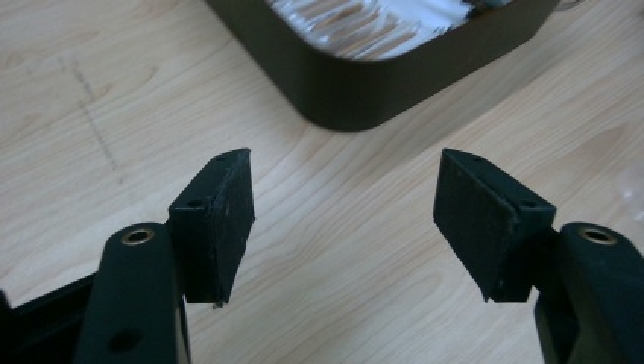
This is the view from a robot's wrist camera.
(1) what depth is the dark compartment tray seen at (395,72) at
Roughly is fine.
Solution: about 0.19 meters
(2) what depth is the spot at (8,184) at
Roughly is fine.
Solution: about 0.19 meters
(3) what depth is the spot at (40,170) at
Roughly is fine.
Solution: about 0.19 meters
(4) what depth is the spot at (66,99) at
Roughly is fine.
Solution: about 0.22 meters
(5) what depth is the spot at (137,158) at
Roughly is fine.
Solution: about 0.20 meters
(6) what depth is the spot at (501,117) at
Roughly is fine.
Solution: about 0.24 meters
